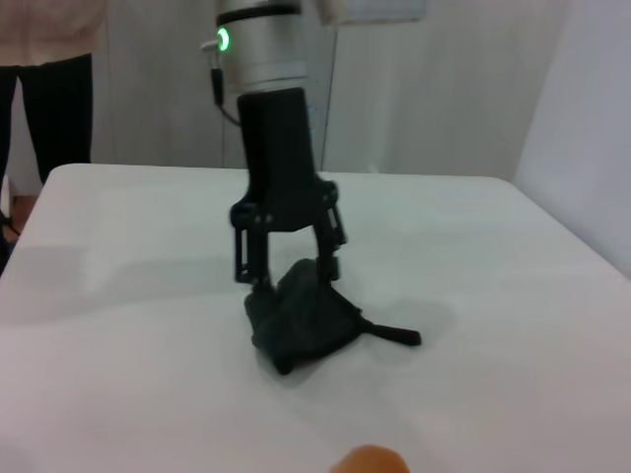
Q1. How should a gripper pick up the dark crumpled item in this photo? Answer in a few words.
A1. Pinch a raised fold, then lift

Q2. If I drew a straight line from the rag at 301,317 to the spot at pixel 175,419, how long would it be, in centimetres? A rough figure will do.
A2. 12cm

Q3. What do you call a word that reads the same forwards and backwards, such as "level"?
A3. A word that reads the same in both directions is called a palindrome.

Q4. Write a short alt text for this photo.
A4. Robot arm reaching down to a tabletop

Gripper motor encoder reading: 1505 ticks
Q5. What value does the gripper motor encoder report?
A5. The gripper motor encoder reports 1505 ticks.

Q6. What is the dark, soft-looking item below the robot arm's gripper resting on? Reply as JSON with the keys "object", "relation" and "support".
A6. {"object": "dark soft-looking item", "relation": "on", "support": "white table"}

